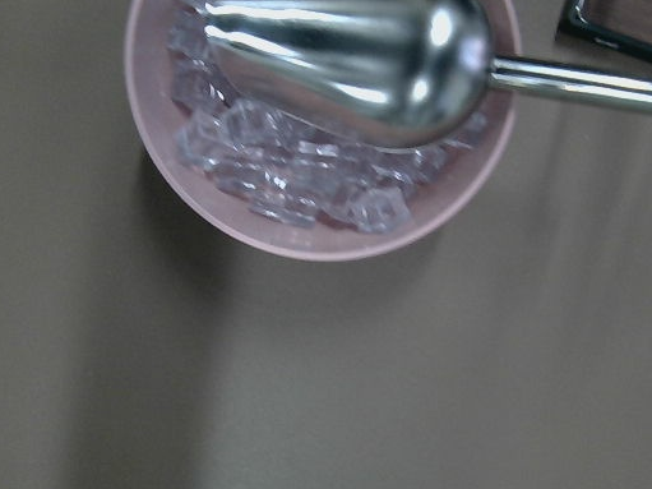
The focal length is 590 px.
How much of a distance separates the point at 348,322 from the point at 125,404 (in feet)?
0.509

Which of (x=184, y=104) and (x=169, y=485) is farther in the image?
(x=169, y=485)

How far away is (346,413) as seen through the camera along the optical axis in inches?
15.67

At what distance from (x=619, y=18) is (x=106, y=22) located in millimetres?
339

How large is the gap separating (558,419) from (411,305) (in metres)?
0.133

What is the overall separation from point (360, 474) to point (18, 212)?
0.281 metres

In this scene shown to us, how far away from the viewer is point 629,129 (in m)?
0.401

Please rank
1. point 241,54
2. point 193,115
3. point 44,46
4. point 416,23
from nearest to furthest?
point 416,23
point 241,54
point 193,115
point 44,46

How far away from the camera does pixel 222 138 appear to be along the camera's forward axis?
33.2 centimetres

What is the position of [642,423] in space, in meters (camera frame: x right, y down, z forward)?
(0.226, 0.128, 0.407)

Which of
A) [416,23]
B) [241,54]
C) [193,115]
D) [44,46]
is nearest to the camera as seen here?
[416,23]

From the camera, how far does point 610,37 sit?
38.9 centimetres

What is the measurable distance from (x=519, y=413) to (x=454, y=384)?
5.1 cm

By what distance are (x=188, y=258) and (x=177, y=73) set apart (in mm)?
120

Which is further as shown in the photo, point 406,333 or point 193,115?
point 406,333

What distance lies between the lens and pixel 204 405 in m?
0.394

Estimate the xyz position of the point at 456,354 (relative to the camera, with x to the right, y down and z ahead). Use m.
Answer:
(0.089, 0.075, 0.400)

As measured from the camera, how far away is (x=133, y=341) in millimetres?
391

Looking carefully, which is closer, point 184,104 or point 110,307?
point 184,104

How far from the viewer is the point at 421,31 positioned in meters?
0.278

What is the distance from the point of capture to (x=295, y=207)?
13.54 inches

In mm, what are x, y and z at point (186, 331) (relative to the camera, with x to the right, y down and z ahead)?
(-91, 57, 392)

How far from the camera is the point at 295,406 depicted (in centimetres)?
39.6
